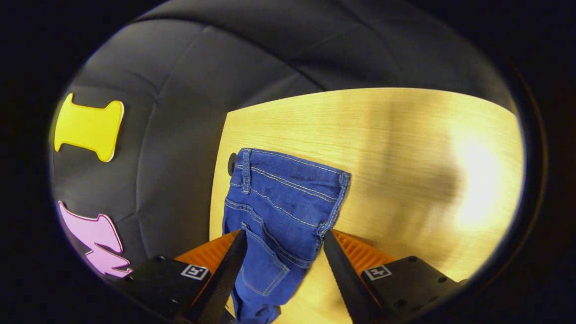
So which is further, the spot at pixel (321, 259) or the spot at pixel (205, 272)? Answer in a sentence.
Ranking the spot at pixel (321, 259) and the spot at pixel (205, 272) by depth, the farther comes out as the spot at pixel (321, 259).
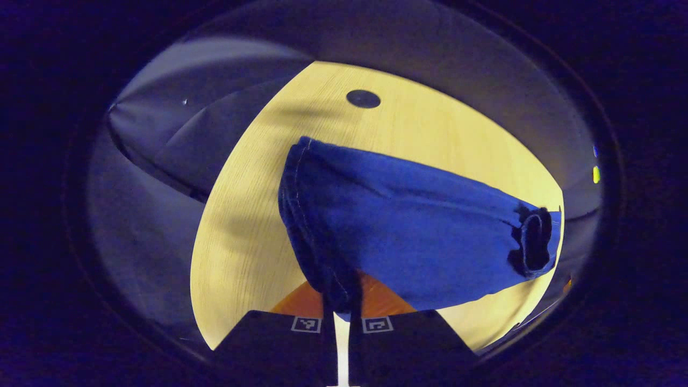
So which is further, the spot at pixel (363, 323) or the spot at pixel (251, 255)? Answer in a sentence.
Ranking the spot at pixel (363, 323) and the spot at pixel (251, 255) by depth, the farther comes out as the spot at pixel (251, 255).
